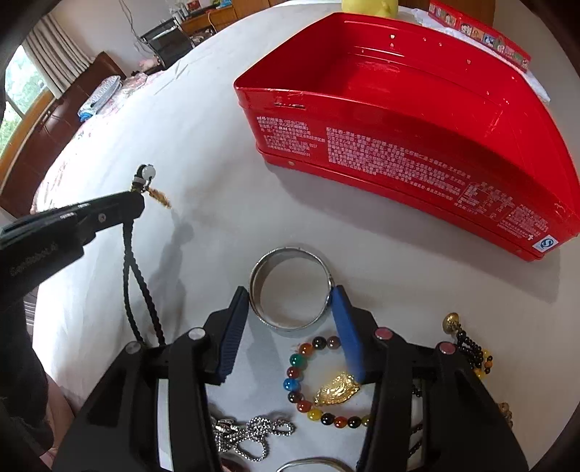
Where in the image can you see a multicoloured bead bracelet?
(301, 385)

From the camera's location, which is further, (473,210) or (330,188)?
(330,188)

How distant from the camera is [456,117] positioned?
0.153m

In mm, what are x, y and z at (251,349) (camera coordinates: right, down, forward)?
(-23, 66, 118)

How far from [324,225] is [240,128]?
4.94 inches

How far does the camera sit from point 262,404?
10.4cm

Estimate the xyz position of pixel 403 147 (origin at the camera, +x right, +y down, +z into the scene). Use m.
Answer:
(0.055, -0.044, 0.092)

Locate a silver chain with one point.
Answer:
[250, 436]

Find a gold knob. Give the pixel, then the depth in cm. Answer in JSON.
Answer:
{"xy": [451, 323], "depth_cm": 9.7}

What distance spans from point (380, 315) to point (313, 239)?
0.061 metres

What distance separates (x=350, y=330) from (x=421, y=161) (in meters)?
0.087

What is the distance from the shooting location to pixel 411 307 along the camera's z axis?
110mm

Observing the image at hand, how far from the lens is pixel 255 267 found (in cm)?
13.4

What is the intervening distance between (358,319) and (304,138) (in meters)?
0.100

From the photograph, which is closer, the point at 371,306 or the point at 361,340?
the point at 361,340

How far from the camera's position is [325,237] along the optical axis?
13.4cm

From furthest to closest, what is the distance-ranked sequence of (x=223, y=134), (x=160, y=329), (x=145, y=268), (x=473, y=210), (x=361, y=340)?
(x=223, y=134)
(x=145, y=268)
(x=160, y=329)
(x=473, y=210)
(x=361, y=340)

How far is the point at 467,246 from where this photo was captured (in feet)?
0.372

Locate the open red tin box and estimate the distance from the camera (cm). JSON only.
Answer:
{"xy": [417, 120], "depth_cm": 7.4}

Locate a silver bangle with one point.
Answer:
[290, 287]

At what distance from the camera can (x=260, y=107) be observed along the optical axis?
0.109 m

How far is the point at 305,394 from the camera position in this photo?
0.103 m
